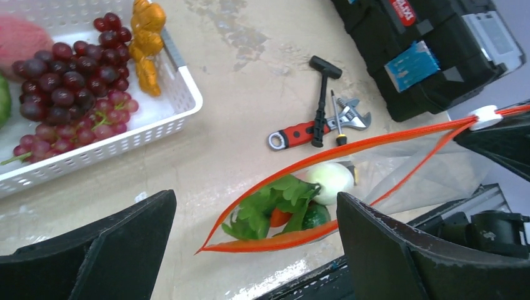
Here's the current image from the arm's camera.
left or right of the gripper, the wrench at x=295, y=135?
Right.
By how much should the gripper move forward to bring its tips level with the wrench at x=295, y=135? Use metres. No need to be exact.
About 0.27 metres, forward only.
